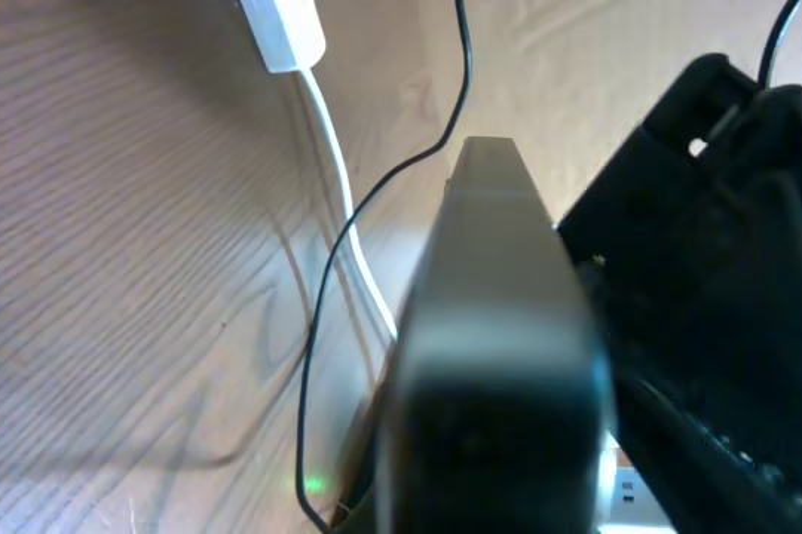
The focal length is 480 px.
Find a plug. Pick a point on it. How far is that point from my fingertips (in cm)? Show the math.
Where the fingertips would meet: at (466, 437), depth ≈ 9.5 cm
Plug: at (287, 37), depth ≈ 31.9 cm
Forward = object depth - fingertip depth = 31.9 - 9.5 = 22.4 cm
Right of the fingertips ≈ -12.1 cm
Down from the fingertips ≈ -18.7 cm
Straight-line distance = sqrt(forward^2 + right^2 + down^2) = sqrt(22.4^2 + (-12.1)^2 + (-18.7)^2) = 31.6 cm
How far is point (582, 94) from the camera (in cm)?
72.3
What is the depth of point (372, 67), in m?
0.521
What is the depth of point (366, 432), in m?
0.461
